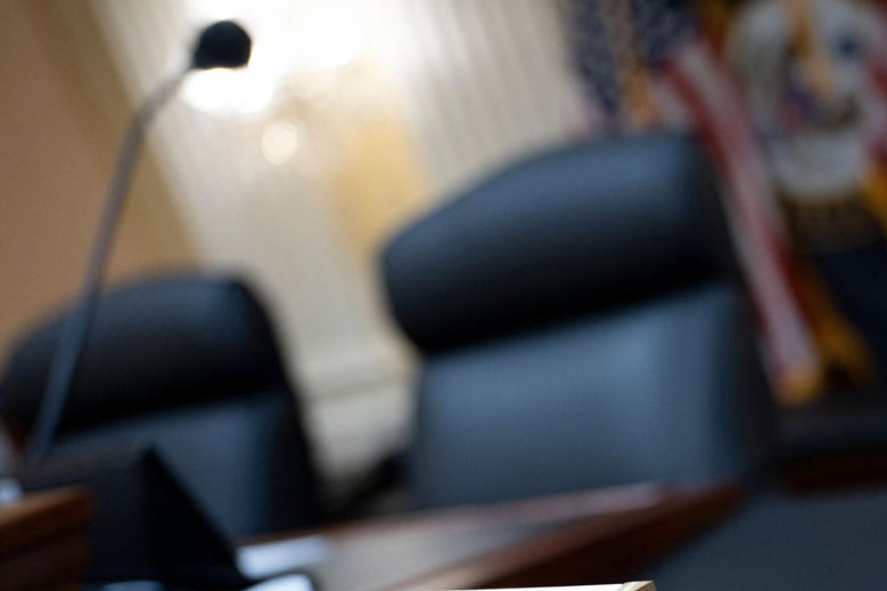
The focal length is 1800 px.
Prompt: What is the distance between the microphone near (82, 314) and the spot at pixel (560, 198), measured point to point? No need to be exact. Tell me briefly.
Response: Going straight from the microphone near (82, 314) to the spot at pixel (560, 198) covers 0.7 m.

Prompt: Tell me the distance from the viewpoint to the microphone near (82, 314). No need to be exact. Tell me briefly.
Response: Along the camera's viewing axis, the microphone near (82, 314) is 1.9 m out.

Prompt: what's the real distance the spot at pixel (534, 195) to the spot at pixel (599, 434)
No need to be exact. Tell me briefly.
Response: From the spot at pixel (534, 195) to the spot at pixel (599, 434) it is 0.4 m.

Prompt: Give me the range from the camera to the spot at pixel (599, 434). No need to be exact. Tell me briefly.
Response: Looking through the camera, the spot at pixel (599, 434) is about 2.3 m away.

